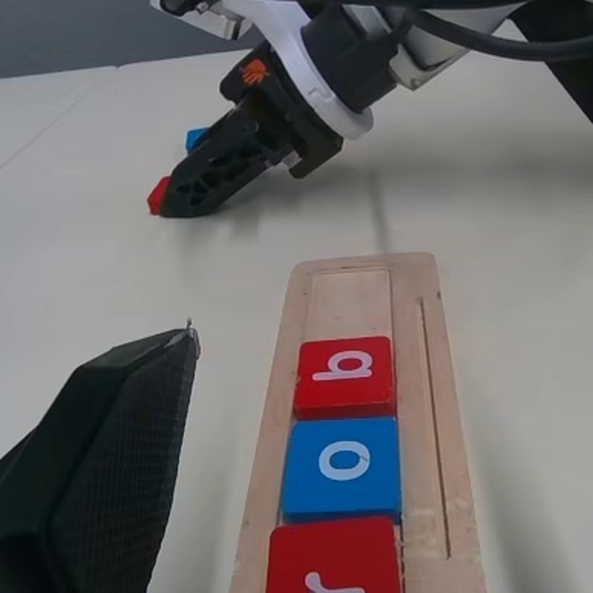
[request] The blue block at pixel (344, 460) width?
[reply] 3.0 centimetres
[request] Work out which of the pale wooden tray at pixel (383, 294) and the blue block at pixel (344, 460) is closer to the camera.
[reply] the blue block
